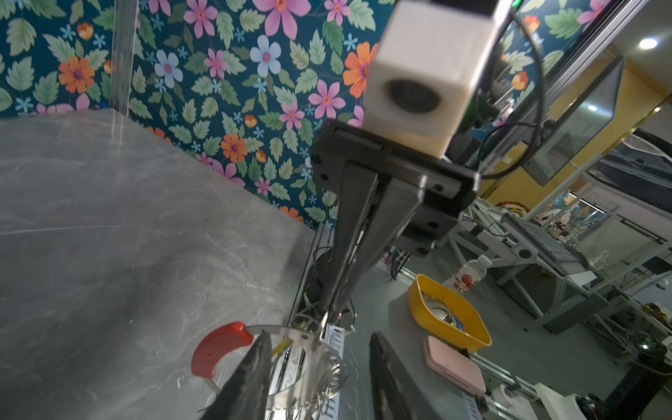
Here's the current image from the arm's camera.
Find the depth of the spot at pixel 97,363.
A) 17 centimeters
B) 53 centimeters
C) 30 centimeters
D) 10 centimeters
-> C
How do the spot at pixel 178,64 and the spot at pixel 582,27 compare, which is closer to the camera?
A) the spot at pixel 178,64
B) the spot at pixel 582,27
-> B
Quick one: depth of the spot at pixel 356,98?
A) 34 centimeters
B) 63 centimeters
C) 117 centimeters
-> B
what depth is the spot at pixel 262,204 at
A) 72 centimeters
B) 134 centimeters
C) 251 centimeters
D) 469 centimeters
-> A
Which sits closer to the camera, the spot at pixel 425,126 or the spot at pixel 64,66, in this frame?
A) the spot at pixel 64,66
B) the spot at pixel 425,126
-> B
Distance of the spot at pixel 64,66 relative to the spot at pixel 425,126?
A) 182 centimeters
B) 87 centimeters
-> B
